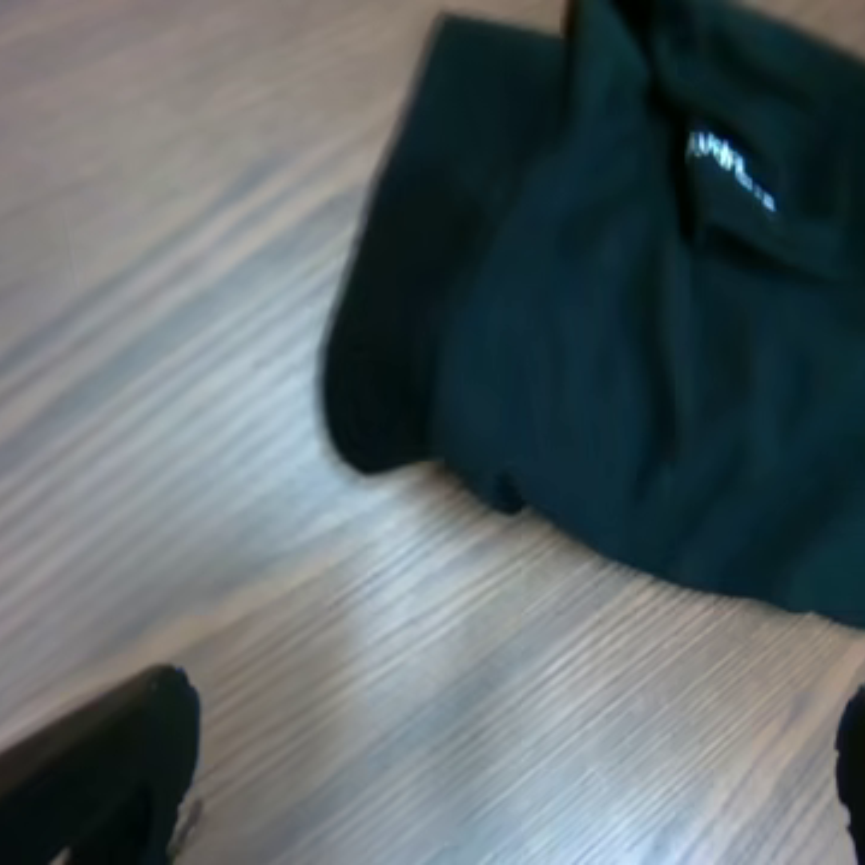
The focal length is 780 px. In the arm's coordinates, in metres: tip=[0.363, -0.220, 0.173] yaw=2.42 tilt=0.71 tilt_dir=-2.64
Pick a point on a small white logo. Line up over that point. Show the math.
Small white logo: at (705, 145)
Going straight down, the gripper lands at: (370, 634)
Error right in the image: about 0.126 m
Error up in the image: about 0.196 m
Image right, in the arm's axes = (cos(yaw), sin(yaw)) = (cos(2.42), sin(2.42)) = (-0.751, 0.661)
Image up, in the arm's axes = (-sin(yaw), cos(yaw)) = (-0.661, -0.751)
Move = error right * image right + error up * image up = 0.126 * (-0.751, 0.661) + 0.196 * (-0.661, -0.751) = (-0.224, -0.064) m
Goal = tip + move = (0.363, -0.220) + (-0.224, -0.064) = (0.139, -0.284) m
Length of the move = sqrt((-0.224)^2 + (-0.064)^2) = 0.233 m
Lined up already (within 0.02 m)? 0.233 >= 0.02, so no
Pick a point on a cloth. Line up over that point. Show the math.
Cloth: at (813, 320)
Going straight down, the gripper lands at: (370, 634)
Error right in the image: about 0.182 m
Error up in the image: about 0.129 m
Image right, in the arm's axes = (cos(yaw), sin(yaw)) = (cos(2.42), sin(2.42)) = (-0.751, 0.661)
Image up, in the arm's axes = (-sin(yaw), cos(yaw)) = (-0.661, -0.751)
Move = error right * image right + error up * image up = 0.182 * (-0.751, 0.661) + 0.129 * (-0.661, -0.751) = (-0.222, 0.023) m
Goal = tip + move = (0.363, -0.220) + (-0.222, 0.023) = (0.141, -0.197) m
Length of the move = sqrt((-0.222)^2 + 0.023^2) = 0.223 m
Lined up already (within 0.02 m)? 0.223 >= 0.02, so no
